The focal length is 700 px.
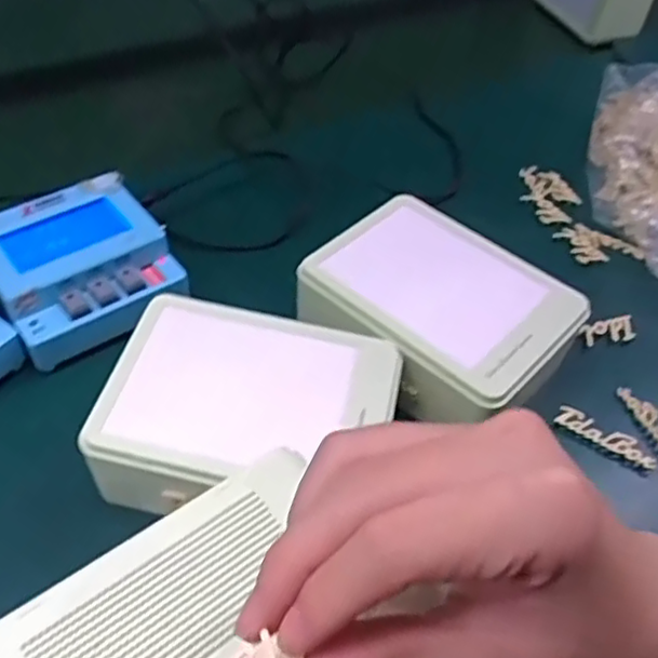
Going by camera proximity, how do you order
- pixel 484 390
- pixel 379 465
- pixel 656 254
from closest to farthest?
pixel 379 465 < pixel 484 390 < pixel 656 254

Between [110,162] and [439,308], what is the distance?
1.256ft

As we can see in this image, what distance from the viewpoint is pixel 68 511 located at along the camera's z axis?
349 millimetres

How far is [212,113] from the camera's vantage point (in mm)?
628

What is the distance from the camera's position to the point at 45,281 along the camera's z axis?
392 mm

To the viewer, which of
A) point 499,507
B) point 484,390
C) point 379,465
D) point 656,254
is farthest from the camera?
point 656,254

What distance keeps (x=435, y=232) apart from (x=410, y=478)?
285mm

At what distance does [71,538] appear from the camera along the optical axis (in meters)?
0.339

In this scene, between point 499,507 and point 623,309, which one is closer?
point 499,507

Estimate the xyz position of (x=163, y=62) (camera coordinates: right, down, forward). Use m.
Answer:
(-0.147, -0.237, 0.614)

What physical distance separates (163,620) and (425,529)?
0.108 m

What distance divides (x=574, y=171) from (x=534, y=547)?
62.3 centimetres

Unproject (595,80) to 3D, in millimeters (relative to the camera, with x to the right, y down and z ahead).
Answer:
(251, -234, 672)

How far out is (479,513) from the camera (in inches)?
6.07

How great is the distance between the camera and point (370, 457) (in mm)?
181

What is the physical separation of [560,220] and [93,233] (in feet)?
1.095

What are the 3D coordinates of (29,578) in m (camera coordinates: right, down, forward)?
(-0.143, 0.119, 0.324)

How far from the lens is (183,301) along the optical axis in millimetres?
374

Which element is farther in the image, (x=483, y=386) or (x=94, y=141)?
(x=94, y=141)

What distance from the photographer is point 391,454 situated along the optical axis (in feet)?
0.596

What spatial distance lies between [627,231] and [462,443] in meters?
0.395

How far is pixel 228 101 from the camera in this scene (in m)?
0.617

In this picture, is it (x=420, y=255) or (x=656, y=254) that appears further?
(x=656, y=254)
